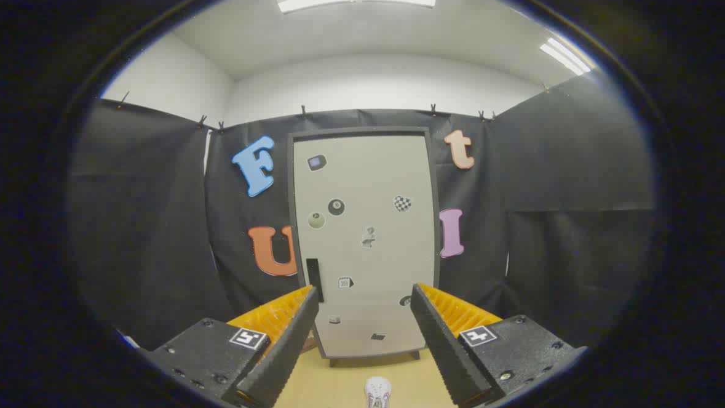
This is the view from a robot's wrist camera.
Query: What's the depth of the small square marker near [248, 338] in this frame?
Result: It's roughly 6.1 centimetres from the lens.
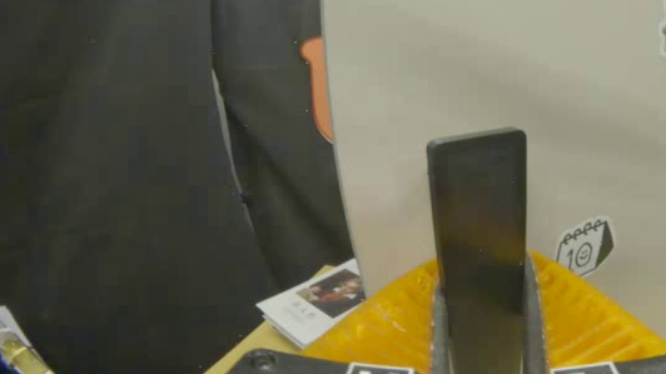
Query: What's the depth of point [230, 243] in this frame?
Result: It's roughly 115.1 centimetres from the lens.
